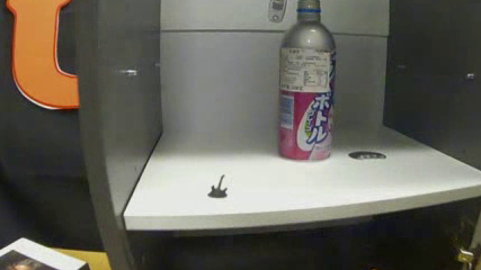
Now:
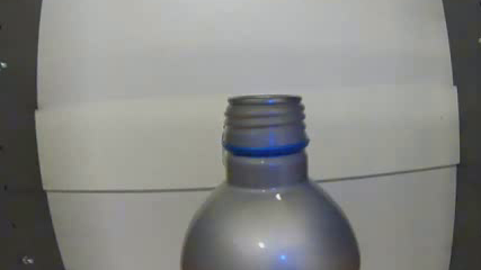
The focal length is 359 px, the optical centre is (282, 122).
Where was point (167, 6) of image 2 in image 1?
out of view
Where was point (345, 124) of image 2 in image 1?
[329, 7]
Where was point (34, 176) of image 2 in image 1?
[157, 22]
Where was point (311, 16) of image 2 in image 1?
out of view
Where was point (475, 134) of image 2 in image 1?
[395, 20]
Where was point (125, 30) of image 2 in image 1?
out of view
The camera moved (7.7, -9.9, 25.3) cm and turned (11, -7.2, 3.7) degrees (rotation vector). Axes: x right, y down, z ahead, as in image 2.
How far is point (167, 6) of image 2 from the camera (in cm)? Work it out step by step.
In image 1: out of view, so can't triangulate
Depth ≈ 24.5 cm
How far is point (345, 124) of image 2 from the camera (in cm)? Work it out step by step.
In image 1: (329, 7)
Lens distortion: too large to triangulate
Depth ≈ 25.1 cm
